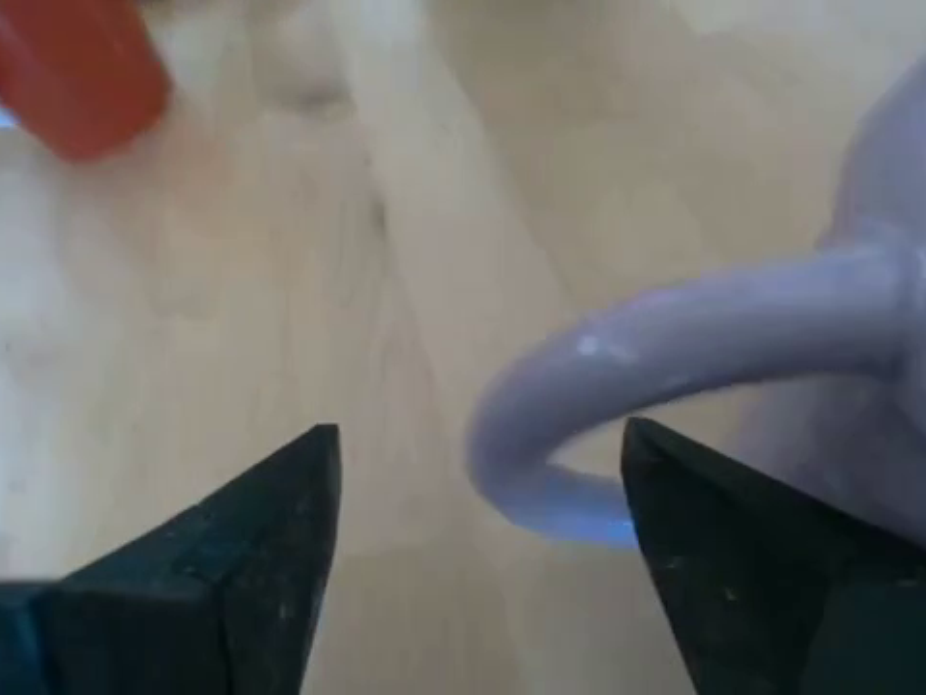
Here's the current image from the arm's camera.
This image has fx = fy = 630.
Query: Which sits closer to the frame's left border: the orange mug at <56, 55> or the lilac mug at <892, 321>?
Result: the orange mug
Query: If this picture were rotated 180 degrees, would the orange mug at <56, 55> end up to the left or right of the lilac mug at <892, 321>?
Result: right
